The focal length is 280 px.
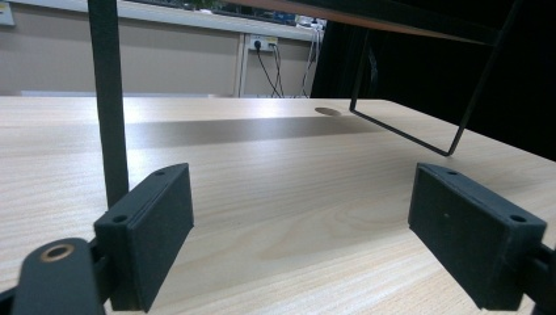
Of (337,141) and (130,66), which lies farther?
(130,66)

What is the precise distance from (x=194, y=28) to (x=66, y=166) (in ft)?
4.34

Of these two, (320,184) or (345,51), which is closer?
(320,184)

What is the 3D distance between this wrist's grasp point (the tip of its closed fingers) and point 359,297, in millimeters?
91

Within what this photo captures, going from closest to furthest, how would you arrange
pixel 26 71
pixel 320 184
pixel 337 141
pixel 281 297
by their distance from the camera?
pixel 281 297
pixel 320 184
pixel 337 141
pixel 26 71

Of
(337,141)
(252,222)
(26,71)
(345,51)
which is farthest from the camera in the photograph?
(345,51)

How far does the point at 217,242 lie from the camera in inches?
7.18

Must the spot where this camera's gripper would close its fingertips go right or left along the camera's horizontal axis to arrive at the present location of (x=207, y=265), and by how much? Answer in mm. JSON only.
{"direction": "left", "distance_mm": 50}

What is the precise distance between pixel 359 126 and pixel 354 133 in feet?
0.15

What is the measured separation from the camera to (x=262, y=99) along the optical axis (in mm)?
548

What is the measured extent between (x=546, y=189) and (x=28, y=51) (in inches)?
62.14

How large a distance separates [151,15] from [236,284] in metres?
1.42

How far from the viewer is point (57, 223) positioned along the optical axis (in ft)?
0.59

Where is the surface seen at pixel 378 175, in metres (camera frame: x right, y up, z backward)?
(0.111, -0.020, -0.310)

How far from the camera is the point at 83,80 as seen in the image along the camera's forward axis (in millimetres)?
1234

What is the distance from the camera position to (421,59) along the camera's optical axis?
1.15 meters

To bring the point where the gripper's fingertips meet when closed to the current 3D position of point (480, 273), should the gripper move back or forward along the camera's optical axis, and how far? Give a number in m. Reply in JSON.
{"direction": "back", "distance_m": 0.043}

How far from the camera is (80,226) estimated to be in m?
0.18

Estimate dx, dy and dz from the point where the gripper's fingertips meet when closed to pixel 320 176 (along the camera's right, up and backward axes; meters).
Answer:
(0.034, -0.013, -0.175)

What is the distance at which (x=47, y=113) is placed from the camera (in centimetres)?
34.0

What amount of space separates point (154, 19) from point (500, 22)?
1336 millimetres

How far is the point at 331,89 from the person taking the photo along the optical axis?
1.51 metres

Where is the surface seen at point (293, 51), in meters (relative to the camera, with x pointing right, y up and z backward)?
(0.103, 0.642, -1.731)

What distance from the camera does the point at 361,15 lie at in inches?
8.27

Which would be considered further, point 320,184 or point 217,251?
point 320,184

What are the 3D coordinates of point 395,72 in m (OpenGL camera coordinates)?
(0.527, 0.373, -1.254)

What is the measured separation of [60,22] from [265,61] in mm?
962
